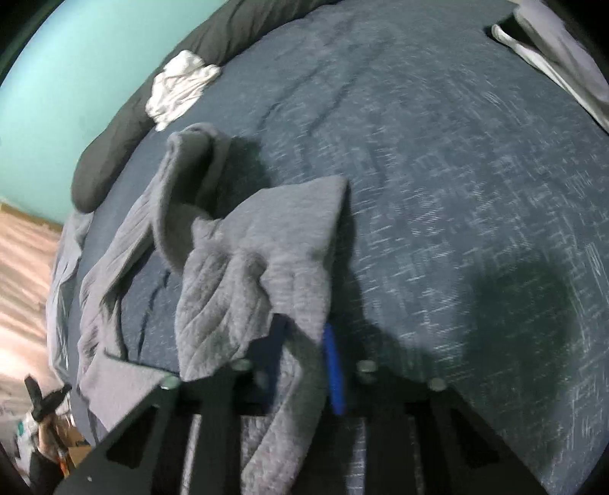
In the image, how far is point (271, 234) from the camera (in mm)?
156

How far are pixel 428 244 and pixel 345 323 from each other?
0.244 feet

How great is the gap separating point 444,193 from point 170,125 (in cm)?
76.8

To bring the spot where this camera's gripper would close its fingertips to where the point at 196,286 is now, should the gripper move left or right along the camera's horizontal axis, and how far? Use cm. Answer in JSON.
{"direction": "left", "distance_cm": 7.2}

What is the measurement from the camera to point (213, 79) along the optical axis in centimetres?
50.9

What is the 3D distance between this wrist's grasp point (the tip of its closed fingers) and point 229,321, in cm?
4.5

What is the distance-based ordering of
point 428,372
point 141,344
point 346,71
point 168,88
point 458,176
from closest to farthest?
point 428,372 → point 458,176 → point 346,71 → point 141,344 → point 168,88

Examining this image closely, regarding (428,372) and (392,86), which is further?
(392,86)

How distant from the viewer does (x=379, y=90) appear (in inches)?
7.44

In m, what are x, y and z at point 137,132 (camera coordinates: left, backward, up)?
(0.641, -0.626, 0.499)

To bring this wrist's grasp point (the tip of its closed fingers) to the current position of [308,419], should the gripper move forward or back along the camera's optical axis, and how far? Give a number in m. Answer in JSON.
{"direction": "back", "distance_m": 0.026}

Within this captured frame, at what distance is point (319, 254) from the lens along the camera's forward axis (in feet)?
0.465

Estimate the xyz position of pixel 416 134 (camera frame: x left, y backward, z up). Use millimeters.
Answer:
(-94, -156, 105)

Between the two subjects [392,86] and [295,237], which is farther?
[392,86]

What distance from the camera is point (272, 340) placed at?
0.314 ft

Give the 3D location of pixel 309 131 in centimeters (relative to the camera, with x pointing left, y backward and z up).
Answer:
(-0.6, -21.8, 13.6)

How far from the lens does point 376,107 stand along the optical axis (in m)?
0.184

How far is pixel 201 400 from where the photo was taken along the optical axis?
6.1 centimetres

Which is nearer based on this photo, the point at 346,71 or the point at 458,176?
the point at 458,176

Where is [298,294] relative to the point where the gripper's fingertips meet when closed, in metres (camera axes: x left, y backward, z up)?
(0.004, -0.002, 0.018)

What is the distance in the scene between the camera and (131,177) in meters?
0.595

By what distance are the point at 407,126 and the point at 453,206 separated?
8.6cm

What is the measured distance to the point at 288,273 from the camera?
0.454 ft

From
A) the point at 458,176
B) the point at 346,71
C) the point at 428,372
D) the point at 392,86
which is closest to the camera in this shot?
the point at 428,372

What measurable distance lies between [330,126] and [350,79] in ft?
0.294

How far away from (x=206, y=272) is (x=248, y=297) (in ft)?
0.126

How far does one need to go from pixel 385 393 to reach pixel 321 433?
0.282ft
